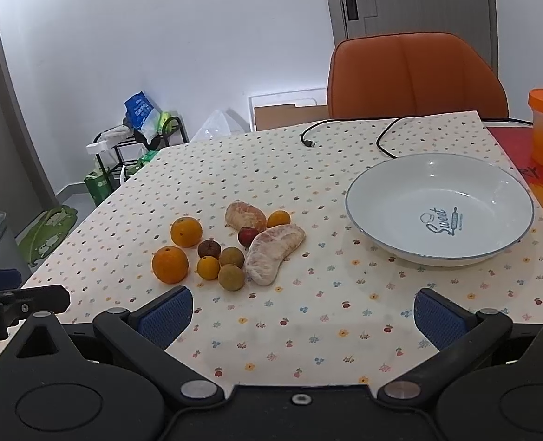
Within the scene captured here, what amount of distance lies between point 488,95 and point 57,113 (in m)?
2.772

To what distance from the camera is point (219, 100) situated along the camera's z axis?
1966 millimetres

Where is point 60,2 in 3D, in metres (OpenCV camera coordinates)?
(-1.523, -1.481, 1.723)

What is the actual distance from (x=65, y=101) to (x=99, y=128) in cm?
38.2

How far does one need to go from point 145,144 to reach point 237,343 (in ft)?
6.643

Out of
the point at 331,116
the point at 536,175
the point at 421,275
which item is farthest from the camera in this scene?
the point at 331,116

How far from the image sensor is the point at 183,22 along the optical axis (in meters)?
1.718

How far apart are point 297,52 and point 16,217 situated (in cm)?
244.1

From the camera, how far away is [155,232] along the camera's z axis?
0.471 meters

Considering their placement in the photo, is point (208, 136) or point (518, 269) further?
point (208, 136)

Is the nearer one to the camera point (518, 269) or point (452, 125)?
point (518, 269)

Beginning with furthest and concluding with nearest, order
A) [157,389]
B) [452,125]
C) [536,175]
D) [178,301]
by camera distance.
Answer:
[452,125]
[536,175]
[178,301]
[157,389]

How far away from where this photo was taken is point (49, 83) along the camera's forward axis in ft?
6.937

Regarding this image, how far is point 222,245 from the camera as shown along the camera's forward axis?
1.357 feet

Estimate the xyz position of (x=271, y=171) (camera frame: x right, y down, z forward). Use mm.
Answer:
(-1, -79, 550)

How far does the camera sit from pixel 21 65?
81.27 inches

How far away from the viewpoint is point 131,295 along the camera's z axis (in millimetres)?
369

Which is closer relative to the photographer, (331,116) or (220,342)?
(220,342)

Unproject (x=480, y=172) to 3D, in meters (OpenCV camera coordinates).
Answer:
(0.256, -0.058, 0.371)

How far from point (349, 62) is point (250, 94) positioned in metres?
1.282

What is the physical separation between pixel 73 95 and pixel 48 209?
3.370 feet

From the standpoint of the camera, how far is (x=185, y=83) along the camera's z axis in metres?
1.944

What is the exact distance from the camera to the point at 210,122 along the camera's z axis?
6.060ft
